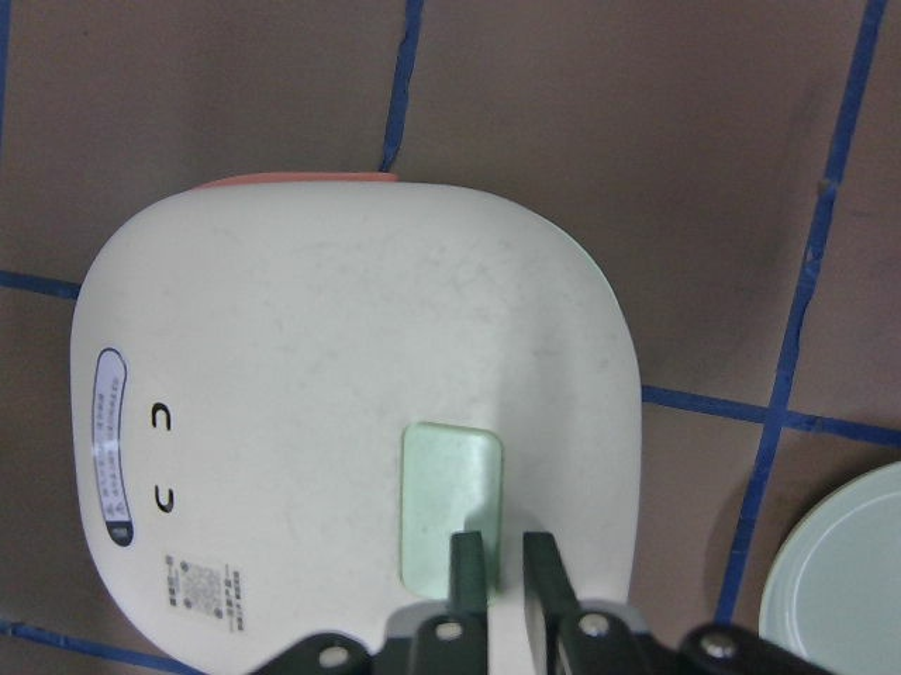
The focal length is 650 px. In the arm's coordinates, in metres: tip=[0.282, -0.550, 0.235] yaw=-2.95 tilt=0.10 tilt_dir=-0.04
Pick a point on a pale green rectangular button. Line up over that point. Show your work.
Pale green rectangular button: pixel (451, 494)
Where the gripper would land: (506, 522)
Gap right in the picture ≈ -0.017 m
Gap up in the picture ≈ 0.009 m
Picture right, in the arm's axes = (cos(yaw), sin(yaw)) = (cos(-2.95), sin(-2.95)) = (-0.982, -0.190)
Picture up, in the arm's axes = (-sin(yaw), cos(yaw)) = (0.190, -0.982)
Move = gap right · picture right + gap up · picture up = -0.017 · (-0.982, -0.190) + 0.009 · (0.190, -0.982) = (0.018, -0.006) m
Target = tip + move = (0.282, -0.550) + (0.018, -0.006) = (0.300, -0.556) m
Distance to move = √(0.018² + (-0.006)²) = 0.019 m
Lined up to begin with (within 0.02 m)? 0.019 < 0.02, so yes
